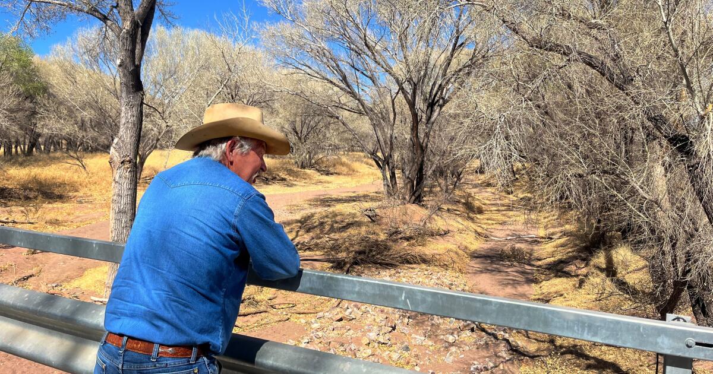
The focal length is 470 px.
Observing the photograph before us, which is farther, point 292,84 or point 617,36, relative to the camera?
point 292,84

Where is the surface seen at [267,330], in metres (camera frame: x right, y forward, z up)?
(-1.29, 6.77, -2.09)

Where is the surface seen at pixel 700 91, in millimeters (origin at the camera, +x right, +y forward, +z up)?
(4313, 5832, 1202)

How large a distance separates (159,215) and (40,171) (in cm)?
2532

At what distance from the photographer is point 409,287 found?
1528 mm

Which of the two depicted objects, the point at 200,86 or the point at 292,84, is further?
the point at 200,86

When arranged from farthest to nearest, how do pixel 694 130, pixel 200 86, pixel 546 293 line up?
pixel 200 86 > pixel 546 293 > pixel 694 130

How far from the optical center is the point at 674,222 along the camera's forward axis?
595 centimetres

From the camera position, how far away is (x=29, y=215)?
13.4m

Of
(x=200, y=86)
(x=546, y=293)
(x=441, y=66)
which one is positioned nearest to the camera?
(x=546, y=293)

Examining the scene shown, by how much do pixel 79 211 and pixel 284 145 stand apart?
612 inches

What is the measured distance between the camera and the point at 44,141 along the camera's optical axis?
115ft

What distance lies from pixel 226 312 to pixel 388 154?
14081 mm

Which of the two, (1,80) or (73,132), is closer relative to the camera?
(1,80)

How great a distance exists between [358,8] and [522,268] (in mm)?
8168

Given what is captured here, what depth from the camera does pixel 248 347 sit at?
5.85 feet

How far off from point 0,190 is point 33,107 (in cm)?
1127

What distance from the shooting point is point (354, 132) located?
618 inches

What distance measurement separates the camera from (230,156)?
1.82 m

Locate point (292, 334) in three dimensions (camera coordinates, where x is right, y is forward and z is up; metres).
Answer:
(-0.92, 6.64, -2.11)

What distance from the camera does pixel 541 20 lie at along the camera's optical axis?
7.43 m

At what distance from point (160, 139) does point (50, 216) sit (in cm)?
741

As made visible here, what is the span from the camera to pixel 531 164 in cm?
845
